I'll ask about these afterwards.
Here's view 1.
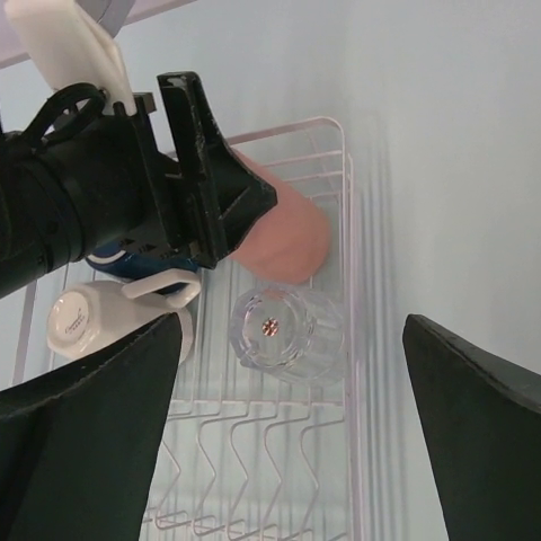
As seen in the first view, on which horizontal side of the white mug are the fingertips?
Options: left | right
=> right
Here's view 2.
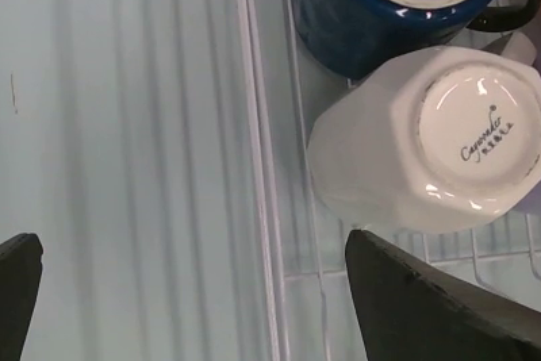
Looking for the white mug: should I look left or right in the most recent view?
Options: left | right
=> right
